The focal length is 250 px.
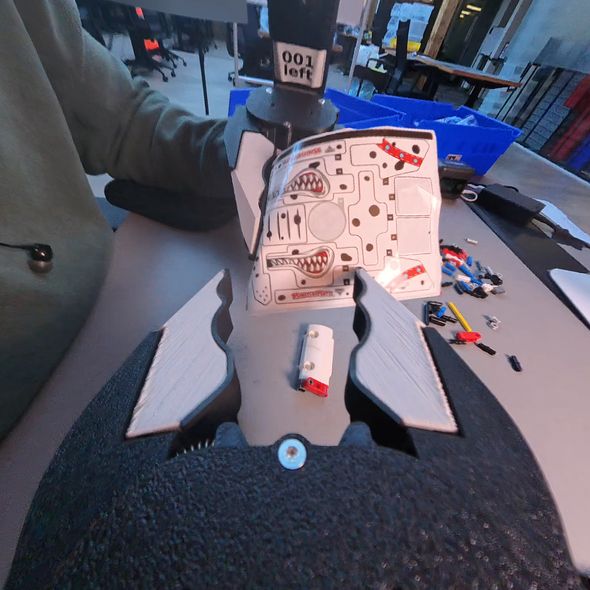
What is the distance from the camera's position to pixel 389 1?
421.9 cm

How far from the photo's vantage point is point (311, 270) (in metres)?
0.145

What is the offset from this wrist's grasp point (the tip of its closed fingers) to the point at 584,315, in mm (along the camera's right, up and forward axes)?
(364, -40, 159)

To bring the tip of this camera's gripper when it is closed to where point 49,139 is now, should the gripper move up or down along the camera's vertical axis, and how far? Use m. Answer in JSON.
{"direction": "up", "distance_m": 0.121}

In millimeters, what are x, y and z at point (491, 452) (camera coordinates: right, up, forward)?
(44, -35, 56)

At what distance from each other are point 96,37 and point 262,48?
1.793 meters

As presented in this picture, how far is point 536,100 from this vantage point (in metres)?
3.874

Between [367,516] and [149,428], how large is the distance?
51 mm

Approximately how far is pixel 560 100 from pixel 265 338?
19.216 feet

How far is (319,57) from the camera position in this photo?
18.0cm

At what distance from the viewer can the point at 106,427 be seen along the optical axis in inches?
2.37

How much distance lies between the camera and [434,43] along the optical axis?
13.332ft

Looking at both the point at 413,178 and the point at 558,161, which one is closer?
the point at 413,178

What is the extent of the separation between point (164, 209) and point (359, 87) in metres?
2.485

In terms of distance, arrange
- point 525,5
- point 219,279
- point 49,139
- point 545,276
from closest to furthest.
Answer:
point 219,279, point 49,139, point 545,276, point 525,5

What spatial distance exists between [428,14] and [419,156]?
19.970ft

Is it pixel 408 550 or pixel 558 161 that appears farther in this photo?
pixel 558 161

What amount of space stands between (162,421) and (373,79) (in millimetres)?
2788

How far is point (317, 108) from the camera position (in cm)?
19.9

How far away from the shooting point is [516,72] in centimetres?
404.4

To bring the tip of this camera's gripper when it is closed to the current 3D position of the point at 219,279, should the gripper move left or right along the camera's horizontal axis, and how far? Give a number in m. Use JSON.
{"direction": "left", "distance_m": 0.037}

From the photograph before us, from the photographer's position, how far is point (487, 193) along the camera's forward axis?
495mm

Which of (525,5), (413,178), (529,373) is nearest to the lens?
(413,178)

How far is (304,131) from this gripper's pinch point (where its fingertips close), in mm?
117

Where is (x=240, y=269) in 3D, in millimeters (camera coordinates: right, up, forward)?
(-63, 30, 288)

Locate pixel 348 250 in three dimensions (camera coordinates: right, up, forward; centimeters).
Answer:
(3.1, 2.6, 14.4)

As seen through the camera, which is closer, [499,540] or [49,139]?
[499,540]
